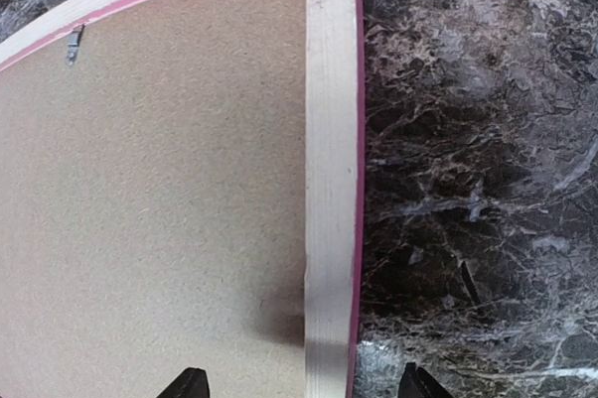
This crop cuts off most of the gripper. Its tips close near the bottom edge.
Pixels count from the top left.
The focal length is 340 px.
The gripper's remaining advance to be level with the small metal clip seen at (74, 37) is 0.09 m.
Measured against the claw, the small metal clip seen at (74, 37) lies left.
